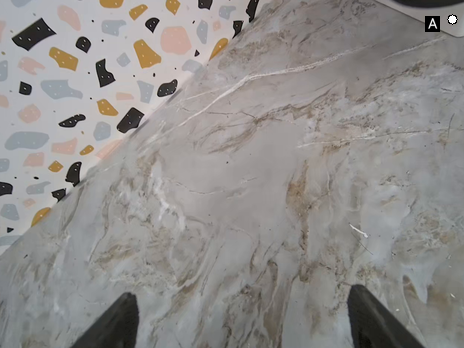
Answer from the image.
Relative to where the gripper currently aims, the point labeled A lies 10.0 inches to the right and 3.8 inches up.
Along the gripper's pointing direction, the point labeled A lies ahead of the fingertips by 10.4 inches.
